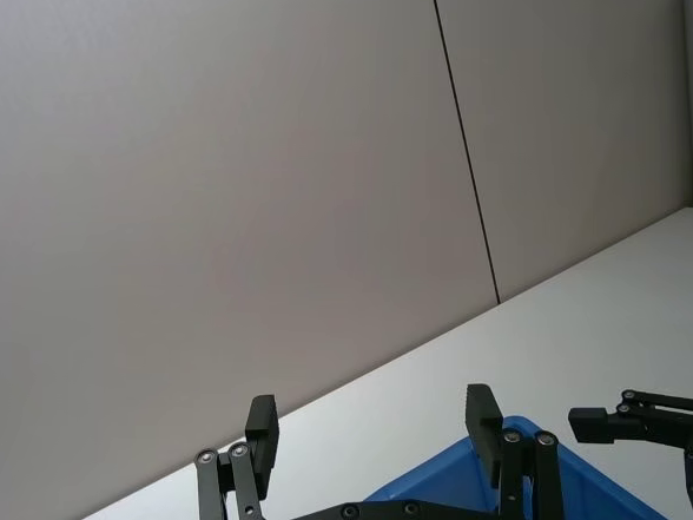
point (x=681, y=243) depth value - 0.693 meters.
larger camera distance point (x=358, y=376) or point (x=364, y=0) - Point (x=358, y=376).
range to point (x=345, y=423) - 0.532 meters.
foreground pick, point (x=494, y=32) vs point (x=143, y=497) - Point (x=143, y=497).
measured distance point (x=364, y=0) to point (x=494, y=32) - 0.189 meters.
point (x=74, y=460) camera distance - 0.501 meters.
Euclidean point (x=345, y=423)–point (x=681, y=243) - 0.571 meters.
